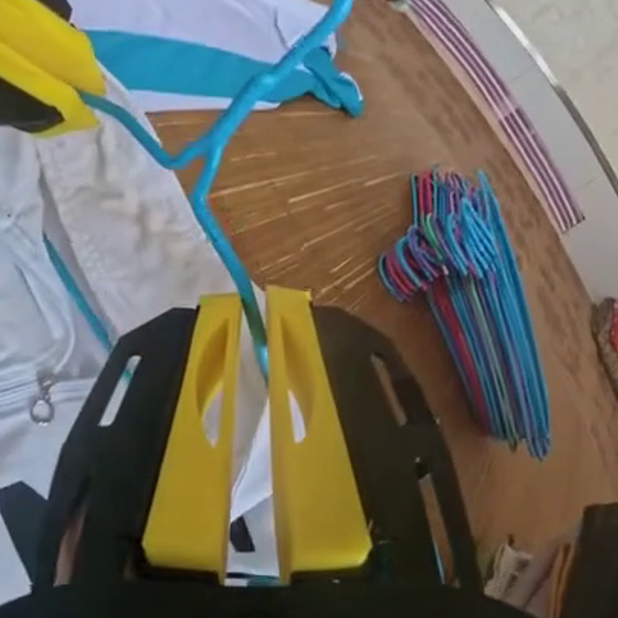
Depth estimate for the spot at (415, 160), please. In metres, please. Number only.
1.09
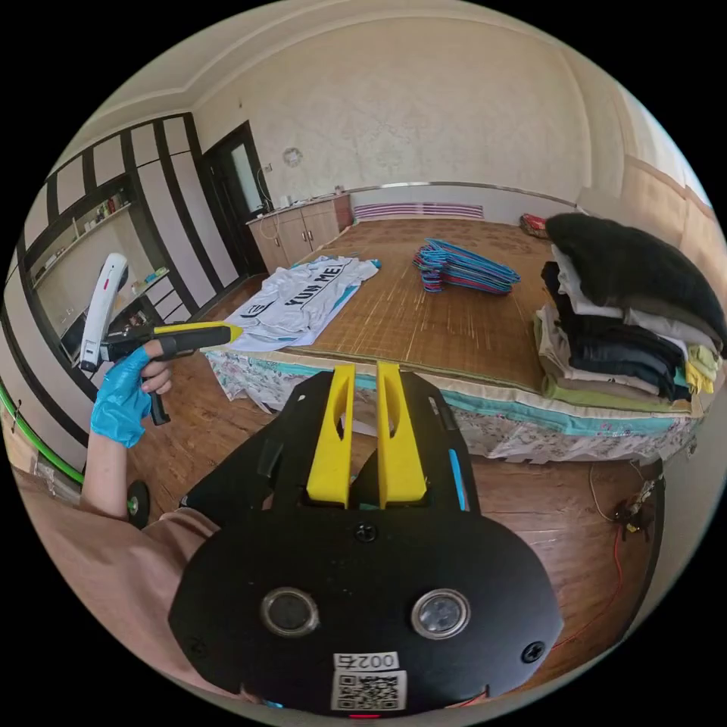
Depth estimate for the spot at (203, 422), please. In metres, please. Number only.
1.50
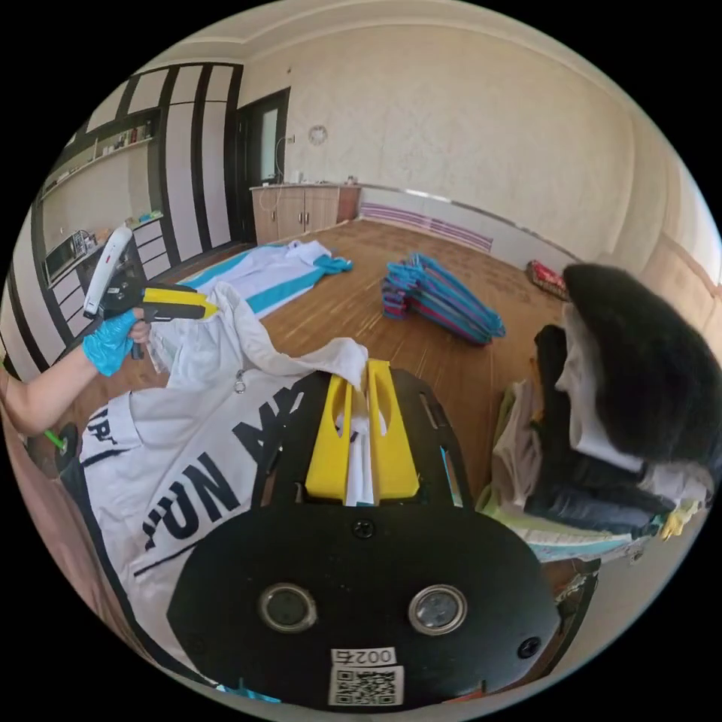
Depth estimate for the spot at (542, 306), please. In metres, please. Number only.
1.19
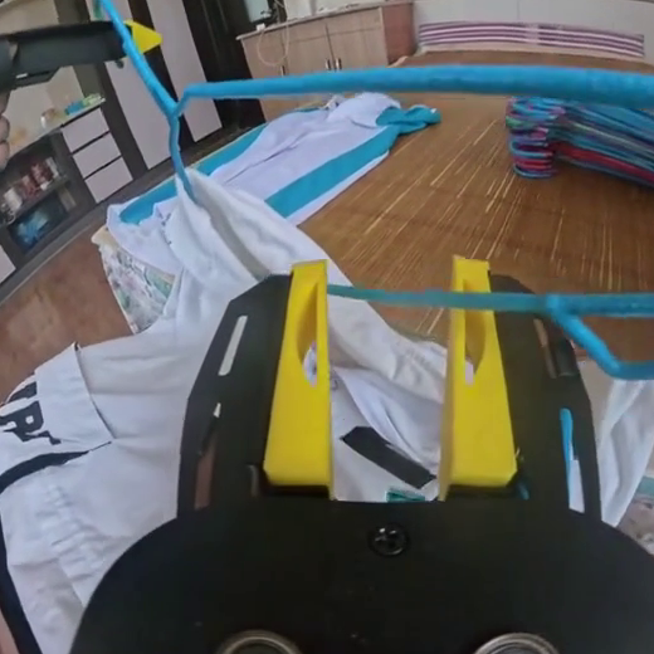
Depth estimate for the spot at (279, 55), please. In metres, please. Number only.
2.33
